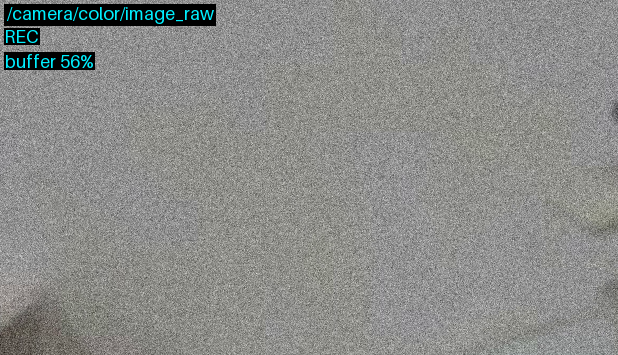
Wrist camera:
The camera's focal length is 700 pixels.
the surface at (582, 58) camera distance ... 629 millimeters
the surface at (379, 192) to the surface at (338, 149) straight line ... 53 millimeters
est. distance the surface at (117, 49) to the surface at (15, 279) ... 251 millimeters
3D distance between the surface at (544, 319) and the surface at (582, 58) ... 230 millimeters
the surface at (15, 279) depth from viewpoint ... 686 millimeters
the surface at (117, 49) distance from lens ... 663 millimeters
